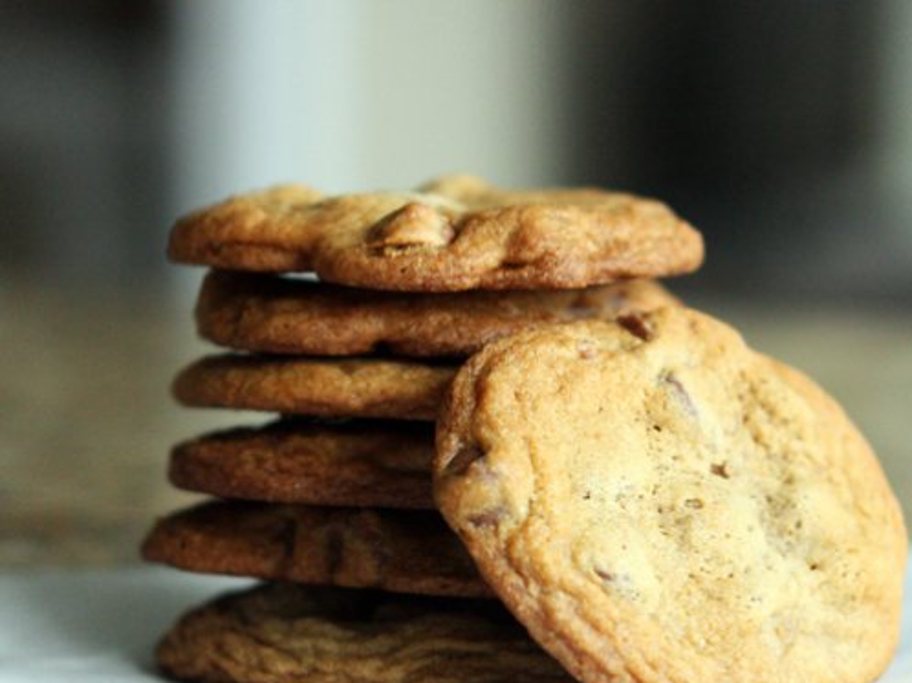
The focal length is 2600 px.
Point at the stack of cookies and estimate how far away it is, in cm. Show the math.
Pixel: (519, 475)
Edge pixels: (178, 376), (898, 601)
Size in the image = √((898 − 178)² + (601 − 376)²) = 754 px
True size ≈ 11.9 cm
Depth = focal length × true size / size in the image = 2600 × 11.9 / 754 = 41.0 cm
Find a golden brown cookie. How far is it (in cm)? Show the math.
Pixel: (444, 238)
Edge pixels: (173, 235), (700, 242)
Size in the image = √((700 − 173)² + (242 − 235)²) = 527 px
True size ≈ 8.4 cm
Depth = focal length × true size / size in the image = 2600 × 8.4 / 527 = 41.4 cm
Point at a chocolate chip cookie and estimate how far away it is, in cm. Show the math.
Pixel: (390, 314)
Edge pixels: (196, 317), (673, 299)
Size in the image = √((673 − 196)² + (317 − 299)²) = 477 px
True size ≈ 7.6 cm
Depth = focal length × true size / size in the image = 2600 × 7.6 / 477 = 41.4 cm
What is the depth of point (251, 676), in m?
0.423
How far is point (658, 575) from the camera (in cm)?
39.0
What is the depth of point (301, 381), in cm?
41.2
